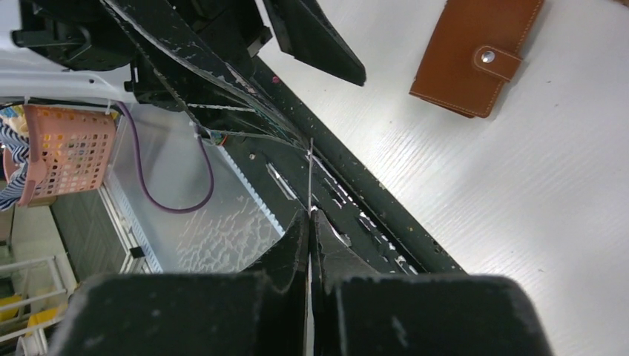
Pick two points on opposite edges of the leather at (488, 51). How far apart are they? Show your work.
True size ≈ 8.3 cm
Edge pixels: (434, 30), (519, 64)
Size in the image = sqrt((519 - 434)^2 + (64 - 30)^2) = 92 px
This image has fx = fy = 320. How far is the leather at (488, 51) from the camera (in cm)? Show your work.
Distance from the camera = focal length * true size / size in the image = 320 * 8.3 / 92 = 28.9 cm
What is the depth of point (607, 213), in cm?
25.0
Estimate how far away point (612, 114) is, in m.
0.244
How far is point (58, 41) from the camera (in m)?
0.230
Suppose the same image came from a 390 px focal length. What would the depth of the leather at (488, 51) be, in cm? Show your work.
Distance from the camera = focal length * true size / size in the image = 390 * 8.3 / 92 = 35.2 cm
